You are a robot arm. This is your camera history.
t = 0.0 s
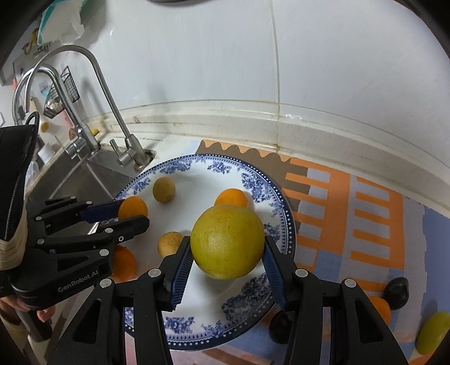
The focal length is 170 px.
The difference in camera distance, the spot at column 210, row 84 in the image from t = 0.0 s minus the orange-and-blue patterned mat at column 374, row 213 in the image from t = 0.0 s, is 7.6 cm.
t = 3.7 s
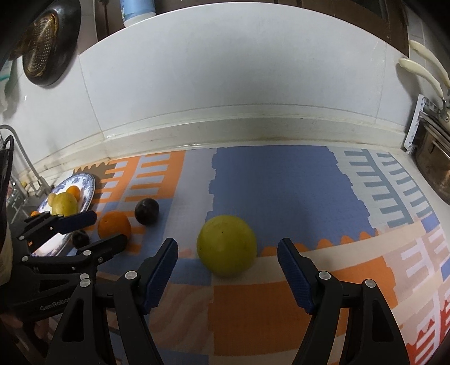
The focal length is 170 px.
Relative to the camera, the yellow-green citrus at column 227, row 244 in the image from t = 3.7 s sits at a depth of 11.5 cm.
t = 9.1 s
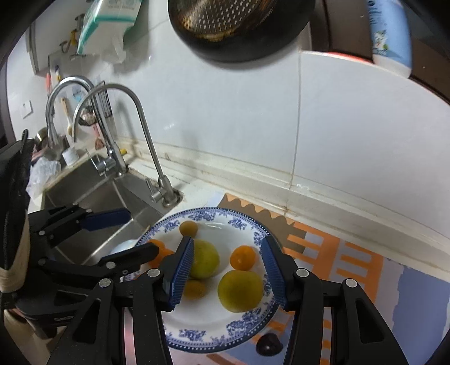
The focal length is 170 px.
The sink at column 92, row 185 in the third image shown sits 46.3 cm from the camera.
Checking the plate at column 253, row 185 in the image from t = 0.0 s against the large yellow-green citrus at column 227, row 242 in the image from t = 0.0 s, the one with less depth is the large yellow-green citrus.
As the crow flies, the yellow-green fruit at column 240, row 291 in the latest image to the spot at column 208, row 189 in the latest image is 22.9 cm.
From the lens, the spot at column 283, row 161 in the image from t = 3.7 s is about 23.7 cm away.
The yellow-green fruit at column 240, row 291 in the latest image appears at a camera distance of 14.8 cm.
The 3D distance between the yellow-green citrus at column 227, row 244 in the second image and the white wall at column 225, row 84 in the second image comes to 23.8 cm.
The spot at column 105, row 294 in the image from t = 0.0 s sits 5.0 cm from the camera.
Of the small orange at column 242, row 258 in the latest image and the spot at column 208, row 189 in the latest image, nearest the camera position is the small orange at column 242, row 258 in the latest image.
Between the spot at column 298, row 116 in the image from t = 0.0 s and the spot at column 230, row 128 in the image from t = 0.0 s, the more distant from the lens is the spot at column 230, row 128 in the image from t = 0.0 s.
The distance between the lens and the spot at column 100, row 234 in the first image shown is 10.3 cm.
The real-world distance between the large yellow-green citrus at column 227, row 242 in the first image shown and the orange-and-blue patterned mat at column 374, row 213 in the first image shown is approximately 16.8 cm.
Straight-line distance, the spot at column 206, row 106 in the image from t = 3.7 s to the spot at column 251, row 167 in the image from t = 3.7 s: 13.1 cm.
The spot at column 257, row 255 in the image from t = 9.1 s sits 21.5 cm from the camera.
